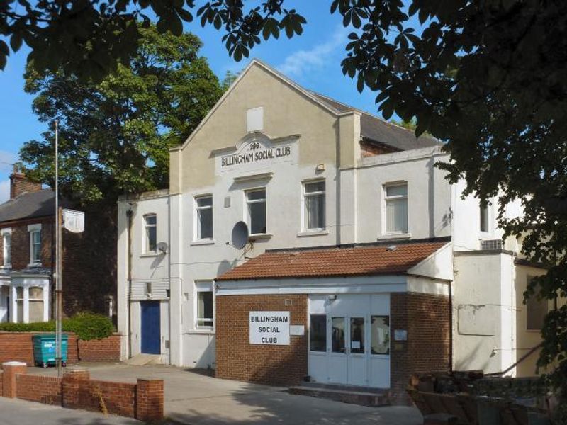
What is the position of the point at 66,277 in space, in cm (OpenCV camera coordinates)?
(-927, 278, 3338)

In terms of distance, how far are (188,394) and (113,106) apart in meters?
14.2

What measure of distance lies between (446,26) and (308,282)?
13.5 meters

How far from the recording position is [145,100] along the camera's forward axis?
2880cm

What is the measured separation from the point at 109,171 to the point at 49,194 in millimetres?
9800

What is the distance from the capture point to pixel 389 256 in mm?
20375

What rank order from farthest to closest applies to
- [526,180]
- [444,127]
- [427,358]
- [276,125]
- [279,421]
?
[276,125]
[427,358]
[279,421]
[526,180]
[444,127]

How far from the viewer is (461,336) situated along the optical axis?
20.4m

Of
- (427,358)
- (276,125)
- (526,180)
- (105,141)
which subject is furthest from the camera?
(105,141)

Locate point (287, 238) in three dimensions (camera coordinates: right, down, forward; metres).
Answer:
(0.12, 0.79, 23.84)

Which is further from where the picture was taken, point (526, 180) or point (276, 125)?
point (276, 125)

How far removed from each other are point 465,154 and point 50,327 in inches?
829

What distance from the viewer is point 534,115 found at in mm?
7023

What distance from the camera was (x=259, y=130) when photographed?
81.0ft

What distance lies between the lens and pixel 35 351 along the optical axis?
26.7 metres

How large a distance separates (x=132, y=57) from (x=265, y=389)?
46.7 feet

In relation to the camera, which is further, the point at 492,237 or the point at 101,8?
the point at 492,237

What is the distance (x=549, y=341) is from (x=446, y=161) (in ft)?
40.2

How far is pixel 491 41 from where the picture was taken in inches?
247

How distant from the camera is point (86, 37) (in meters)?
6.63

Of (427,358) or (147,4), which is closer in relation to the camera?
(147,4)

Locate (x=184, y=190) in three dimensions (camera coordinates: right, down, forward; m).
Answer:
(-3.41, -0.75, 26.91)

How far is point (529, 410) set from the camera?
11.5 m
